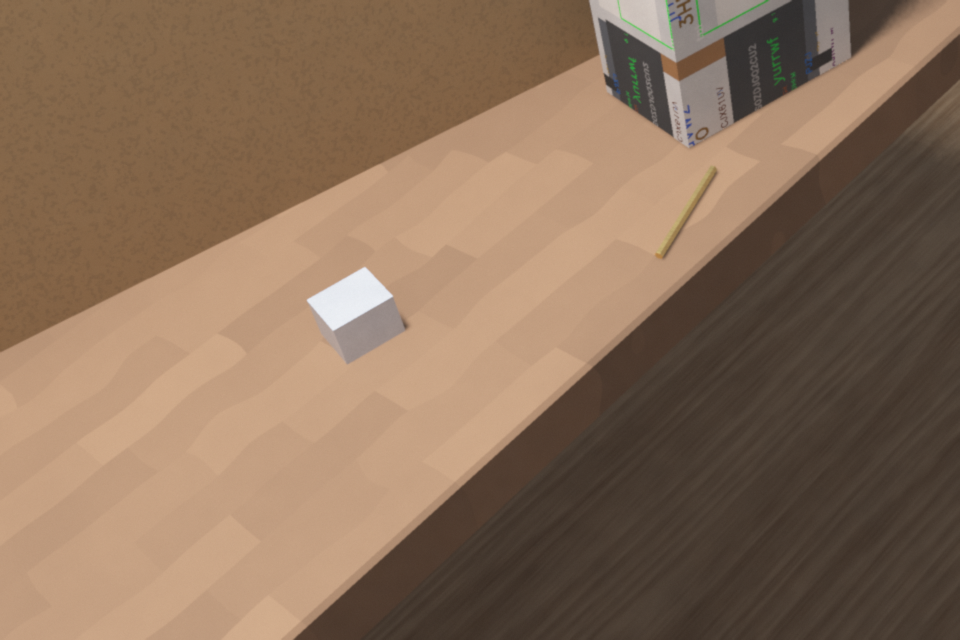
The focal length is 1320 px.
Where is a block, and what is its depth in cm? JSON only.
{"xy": [356, 315], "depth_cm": 53.3}
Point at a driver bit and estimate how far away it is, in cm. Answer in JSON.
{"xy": [685, 212], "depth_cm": 55.8}
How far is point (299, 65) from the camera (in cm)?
59.4
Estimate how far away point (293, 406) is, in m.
0.531
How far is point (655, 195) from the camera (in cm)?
57.7
